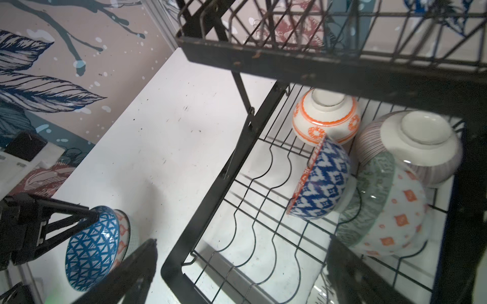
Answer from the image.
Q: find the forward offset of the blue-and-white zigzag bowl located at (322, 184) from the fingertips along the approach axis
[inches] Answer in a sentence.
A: Projected onto the approach axis, the distance from the fingertips to the blue-and-white zigzag bowl located at (322, 184) comes to 3.4 inches.
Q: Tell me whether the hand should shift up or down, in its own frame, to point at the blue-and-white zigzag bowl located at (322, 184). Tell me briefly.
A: You'd move down.
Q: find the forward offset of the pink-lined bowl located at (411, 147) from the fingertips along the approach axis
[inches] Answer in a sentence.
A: Projected onto the approach axis, the distance from the fingertips to the pink-lined bowl located at (411, 147) comes to 4.8 inches.
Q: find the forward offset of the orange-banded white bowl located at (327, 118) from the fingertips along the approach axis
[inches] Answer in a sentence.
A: Projected onto the approach axis, the distance from the fingertips to the orange-banded white bowl located at (327, 118) comes to 7.5 inches.
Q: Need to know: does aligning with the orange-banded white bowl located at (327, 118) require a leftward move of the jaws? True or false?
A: false
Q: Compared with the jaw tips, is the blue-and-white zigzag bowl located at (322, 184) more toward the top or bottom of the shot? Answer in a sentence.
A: The blue-and-white zigzag bowl located at (322, 184) is closer to the top edge than the jaw tips.
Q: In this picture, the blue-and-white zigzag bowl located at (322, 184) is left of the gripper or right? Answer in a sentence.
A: With the gripper as reference, the blue-and-white zigzag bowl located at (322, 184) sits to the right.
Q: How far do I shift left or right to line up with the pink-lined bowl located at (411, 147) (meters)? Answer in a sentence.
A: The side offset from the fingertips to the pink-lined bowl located at (411, 147) works out to 0.208 meters right.
